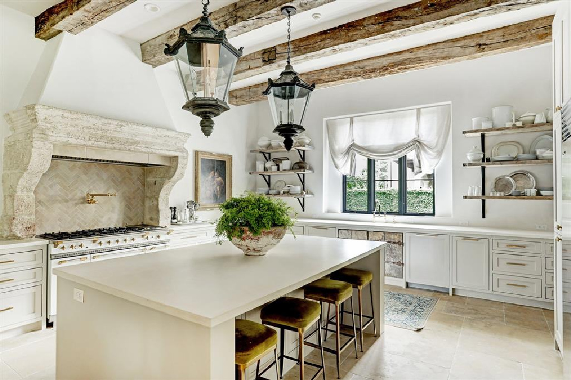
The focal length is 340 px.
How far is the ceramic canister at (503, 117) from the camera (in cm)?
434.0
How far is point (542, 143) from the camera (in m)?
4.18
